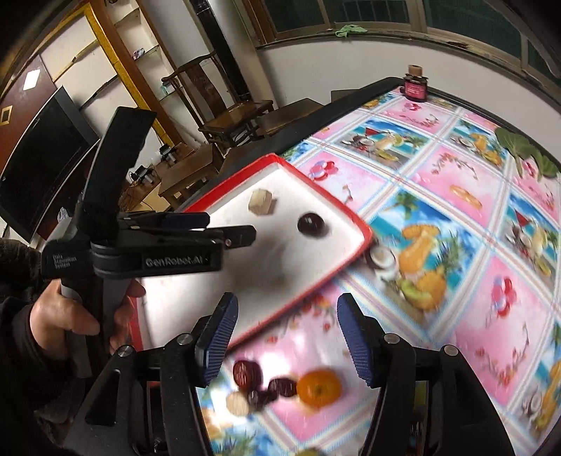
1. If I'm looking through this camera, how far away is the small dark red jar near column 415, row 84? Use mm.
322
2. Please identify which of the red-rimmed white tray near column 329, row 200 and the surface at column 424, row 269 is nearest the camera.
surface at column 424, row 269
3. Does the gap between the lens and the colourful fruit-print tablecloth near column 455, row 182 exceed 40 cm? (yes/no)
No.
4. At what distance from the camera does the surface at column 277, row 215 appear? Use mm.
272
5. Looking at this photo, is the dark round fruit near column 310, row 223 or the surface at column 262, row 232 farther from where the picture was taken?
surface at column 262, row 232
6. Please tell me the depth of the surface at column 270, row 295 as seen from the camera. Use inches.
8.6
